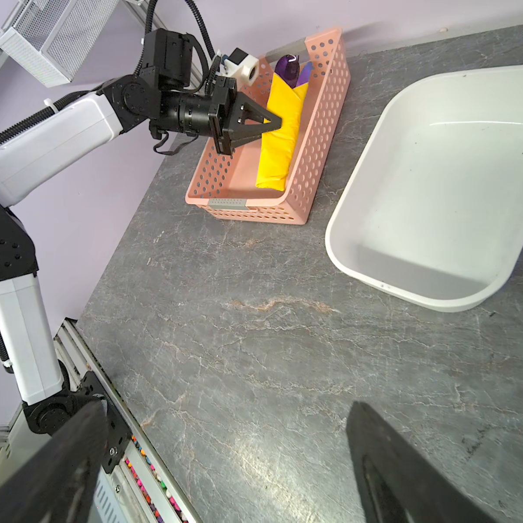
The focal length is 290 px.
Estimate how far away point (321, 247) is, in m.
0.418
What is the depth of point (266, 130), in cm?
44.3
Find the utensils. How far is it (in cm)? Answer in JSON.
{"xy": [289, 70], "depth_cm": 48.0}
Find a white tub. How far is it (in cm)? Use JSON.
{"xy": [437, 181], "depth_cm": 35.5}
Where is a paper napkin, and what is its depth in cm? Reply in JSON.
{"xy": [278, 149], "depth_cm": 44.7}
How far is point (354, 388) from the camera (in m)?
0.327
